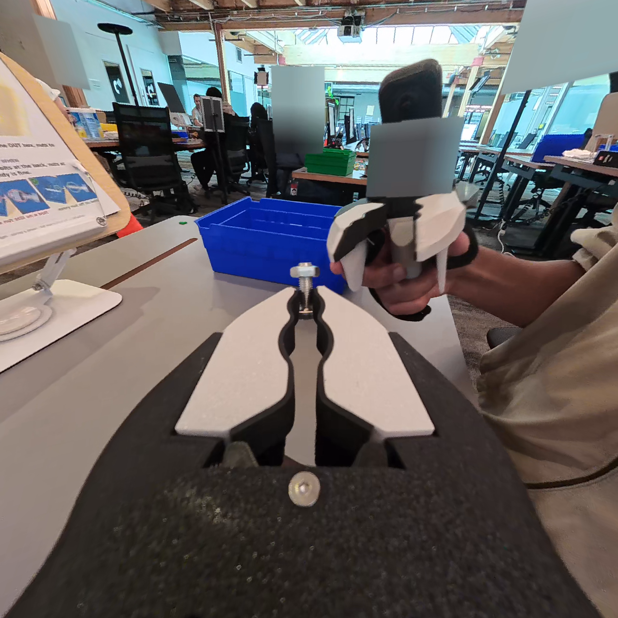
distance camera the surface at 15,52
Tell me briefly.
Looks like 419.1 centimetres.
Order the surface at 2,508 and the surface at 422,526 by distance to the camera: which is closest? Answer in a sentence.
I'd say the surface at 422,526.
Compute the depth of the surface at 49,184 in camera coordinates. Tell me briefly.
Around 32.3 centimetres.
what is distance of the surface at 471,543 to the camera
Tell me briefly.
Somewhere near 4.3 centimetres.
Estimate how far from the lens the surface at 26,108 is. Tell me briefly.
32.2 centimetres from the camera.
